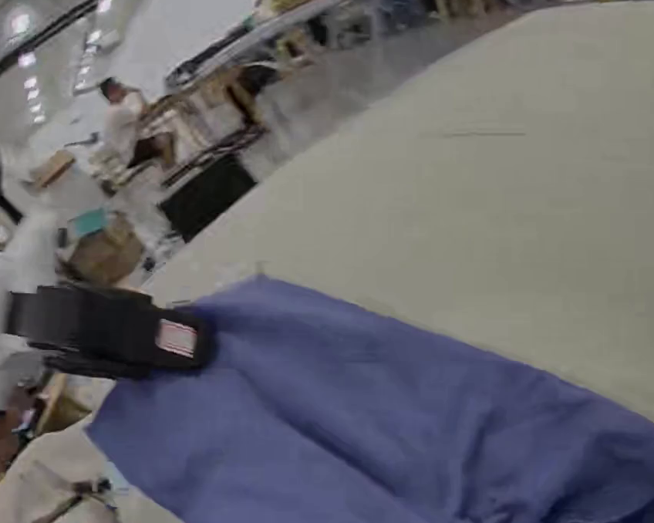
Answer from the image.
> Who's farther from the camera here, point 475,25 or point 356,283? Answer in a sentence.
Between point 475,25 and point 356,283, the greater distance from the camera belongs to point 475,25.
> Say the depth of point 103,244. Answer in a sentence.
In camera coordinates, point 103,244 has a depth of 267.0 centimetres.
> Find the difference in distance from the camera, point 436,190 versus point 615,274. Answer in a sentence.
The range offset of point 436,190 beyond point 615,274 is 20.6 centimetres.
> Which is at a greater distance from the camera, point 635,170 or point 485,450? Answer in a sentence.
Checking point 635,170 against point 485,450, the farther from the camera turns out to be point 635,170.
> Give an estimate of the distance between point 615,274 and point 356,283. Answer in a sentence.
The distance of point 615,274 from point 356,283 is about 22.0 centimetres.
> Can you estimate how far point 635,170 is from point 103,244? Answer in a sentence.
Measured point to point, point 103,244 and point 635,170 are 290.7 centimetres apart.
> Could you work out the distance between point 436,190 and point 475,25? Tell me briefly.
Straight-line distance, point 436,190 to point 475,25: 459.9 centimetres.
